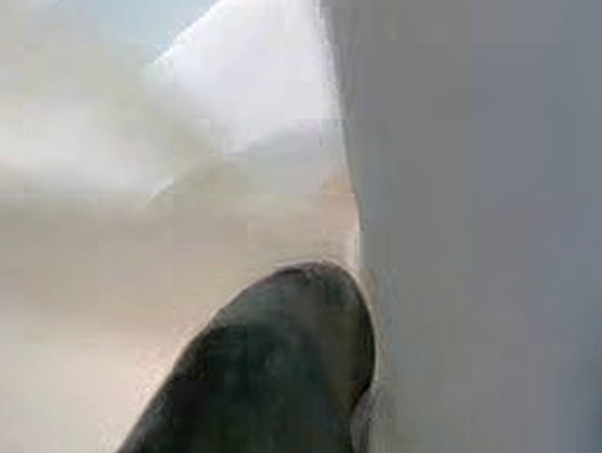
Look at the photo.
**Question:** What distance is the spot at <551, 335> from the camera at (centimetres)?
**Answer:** Close to 6.0 centimetres.

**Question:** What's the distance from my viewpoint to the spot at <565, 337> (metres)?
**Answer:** 0.059 metres from the camera.

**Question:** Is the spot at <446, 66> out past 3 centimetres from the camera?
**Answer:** Yes.

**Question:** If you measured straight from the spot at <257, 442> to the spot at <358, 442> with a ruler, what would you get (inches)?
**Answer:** About 0.5 inches apart.

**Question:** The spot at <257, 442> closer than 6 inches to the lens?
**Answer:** Yes.

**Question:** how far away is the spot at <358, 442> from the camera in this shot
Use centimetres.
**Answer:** 7.8 centimetres.

